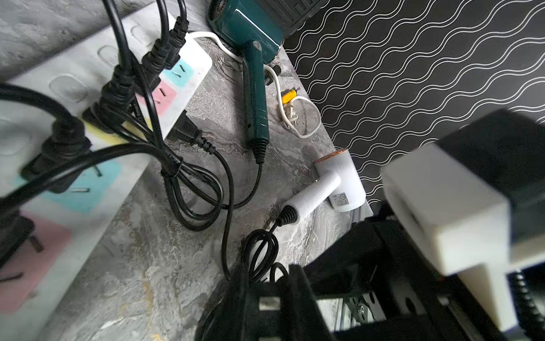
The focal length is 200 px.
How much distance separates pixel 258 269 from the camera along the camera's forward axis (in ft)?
0.735

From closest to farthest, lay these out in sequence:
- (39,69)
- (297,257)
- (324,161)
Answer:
(39,69), (297,257), (324,161)

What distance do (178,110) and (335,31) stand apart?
54.3 cm

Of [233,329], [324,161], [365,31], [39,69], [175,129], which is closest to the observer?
[233,329]

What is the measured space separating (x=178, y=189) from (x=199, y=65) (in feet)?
0.452

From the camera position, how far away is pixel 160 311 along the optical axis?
15.1 cm

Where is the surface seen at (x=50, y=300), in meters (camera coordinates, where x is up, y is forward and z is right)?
(-0.055, 0.094, -0.101)

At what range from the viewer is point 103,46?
146 millimetres

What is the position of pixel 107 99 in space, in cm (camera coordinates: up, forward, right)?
(4.0, 12.0, -9.9)

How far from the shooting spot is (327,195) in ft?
1.193

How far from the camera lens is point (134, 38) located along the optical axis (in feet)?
0.552

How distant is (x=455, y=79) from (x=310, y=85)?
356mm

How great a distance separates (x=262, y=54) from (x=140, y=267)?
12.16 inches

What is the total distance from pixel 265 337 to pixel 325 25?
2.177 ft

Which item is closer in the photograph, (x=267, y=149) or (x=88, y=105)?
(x=88, y=105)

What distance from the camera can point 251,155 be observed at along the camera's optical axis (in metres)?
0.292

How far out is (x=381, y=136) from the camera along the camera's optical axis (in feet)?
1.975

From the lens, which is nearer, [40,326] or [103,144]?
[40,326]

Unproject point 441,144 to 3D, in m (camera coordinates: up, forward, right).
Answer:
(0.011, 0.096, 0.080)

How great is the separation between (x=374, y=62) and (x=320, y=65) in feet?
0.483

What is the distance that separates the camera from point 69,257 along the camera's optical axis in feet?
0.335

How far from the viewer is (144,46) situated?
0.174 meters

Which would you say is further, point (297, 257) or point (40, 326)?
point (297, 257)
